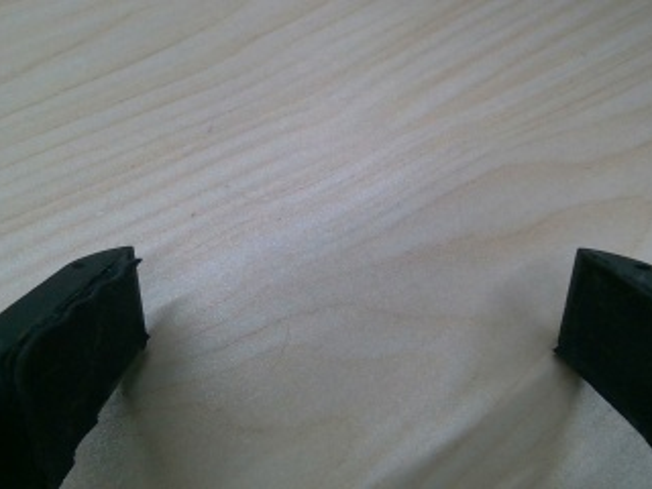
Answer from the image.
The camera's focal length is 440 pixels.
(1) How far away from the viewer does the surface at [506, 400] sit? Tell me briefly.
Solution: Estimated at 9.4 centimetres.
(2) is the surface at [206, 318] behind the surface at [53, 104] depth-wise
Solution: no
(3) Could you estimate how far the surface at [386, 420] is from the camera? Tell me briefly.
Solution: Somewhere near 9.1 centimetres.
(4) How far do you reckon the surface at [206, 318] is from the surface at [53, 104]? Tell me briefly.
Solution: 8.3 centimetres
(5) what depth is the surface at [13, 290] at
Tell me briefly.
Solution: Maybe 10.1 centimetres.
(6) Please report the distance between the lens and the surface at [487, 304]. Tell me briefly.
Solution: Roughly 10.4 centimetres from the viewpoint.
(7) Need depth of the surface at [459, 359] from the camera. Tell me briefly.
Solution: Around 9.8 centimetres.
